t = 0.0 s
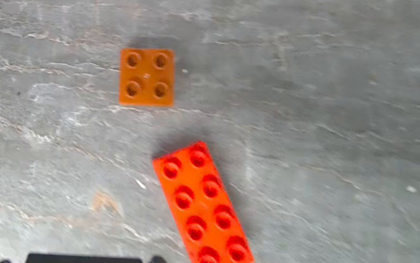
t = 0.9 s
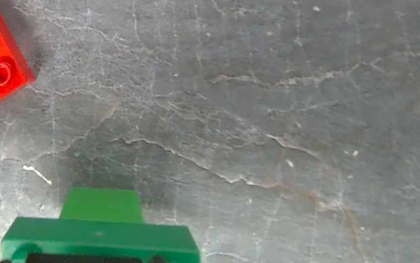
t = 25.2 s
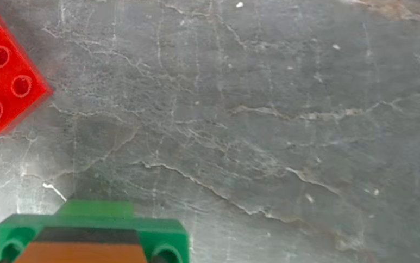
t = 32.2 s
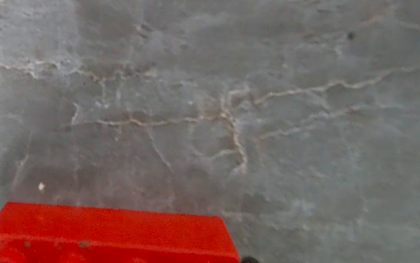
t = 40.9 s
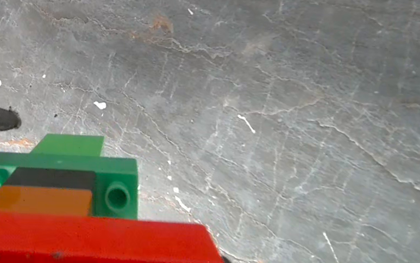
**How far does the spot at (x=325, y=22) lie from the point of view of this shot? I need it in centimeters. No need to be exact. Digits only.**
29

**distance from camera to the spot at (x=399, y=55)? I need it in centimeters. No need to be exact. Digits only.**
29

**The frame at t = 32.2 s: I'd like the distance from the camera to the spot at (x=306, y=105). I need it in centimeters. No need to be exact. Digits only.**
11

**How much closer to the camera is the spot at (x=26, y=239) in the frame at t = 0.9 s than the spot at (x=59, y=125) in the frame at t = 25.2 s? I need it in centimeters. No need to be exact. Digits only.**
6

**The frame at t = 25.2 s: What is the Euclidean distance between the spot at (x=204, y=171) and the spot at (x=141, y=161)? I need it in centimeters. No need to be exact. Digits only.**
3

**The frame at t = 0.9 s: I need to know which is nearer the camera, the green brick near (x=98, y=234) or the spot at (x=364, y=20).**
green brick near (x=98, y=234)

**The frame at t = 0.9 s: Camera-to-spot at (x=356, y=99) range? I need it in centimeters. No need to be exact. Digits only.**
20

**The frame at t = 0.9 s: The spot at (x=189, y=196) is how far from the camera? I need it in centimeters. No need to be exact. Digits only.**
18

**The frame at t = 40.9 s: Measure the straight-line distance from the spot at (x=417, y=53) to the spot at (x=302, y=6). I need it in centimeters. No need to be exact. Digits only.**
7

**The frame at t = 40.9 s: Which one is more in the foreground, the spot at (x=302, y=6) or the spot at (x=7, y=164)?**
spot at (x=7, y=164)

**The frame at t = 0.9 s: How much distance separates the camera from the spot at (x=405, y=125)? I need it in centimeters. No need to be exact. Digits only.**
20

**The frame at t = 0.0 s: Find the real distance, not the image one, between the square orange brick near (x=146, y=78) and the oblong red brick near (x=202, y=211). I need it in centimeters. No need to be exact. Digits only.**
8

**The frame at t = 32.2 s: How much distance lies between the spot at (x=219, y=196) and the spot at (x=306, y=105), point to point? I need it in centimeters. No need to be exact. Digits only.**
3

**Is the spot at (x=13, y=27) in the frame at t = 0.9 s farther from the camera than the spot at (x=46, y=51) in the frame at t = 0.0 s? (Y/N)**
N

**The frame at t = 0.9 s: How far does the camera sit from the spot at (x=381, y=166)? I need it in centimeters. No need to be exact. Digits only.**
20

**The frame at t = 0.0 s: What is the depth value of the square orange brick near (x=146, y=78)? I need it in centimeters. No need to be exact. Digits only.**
22

